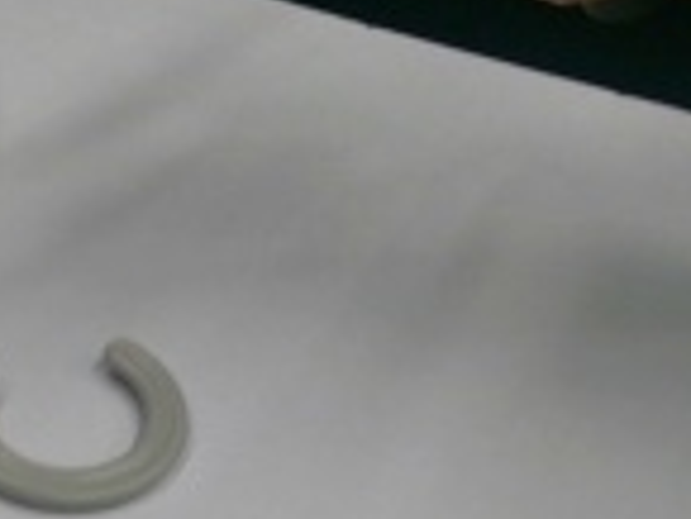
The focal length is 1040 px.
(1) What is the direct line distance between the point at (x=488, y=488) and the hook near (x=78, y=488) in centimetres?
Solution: 11.2 centimetres
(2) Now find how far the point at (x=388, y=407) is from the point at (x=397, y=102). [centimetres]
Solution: 20.6 centimetres
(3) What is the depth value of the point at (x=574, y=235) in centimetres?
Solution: 41.3 centimetres
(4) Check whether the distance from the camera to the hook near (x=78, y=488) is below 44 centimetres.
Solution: yes
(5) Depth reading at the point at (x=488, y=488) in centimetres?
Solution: 28.9 centimetres
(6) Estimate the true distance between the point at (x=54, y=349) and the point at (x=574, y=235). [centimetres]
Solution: 20.8 centimetres
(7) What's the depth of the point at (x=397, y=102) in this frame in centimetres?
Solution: 48.1 centimetres
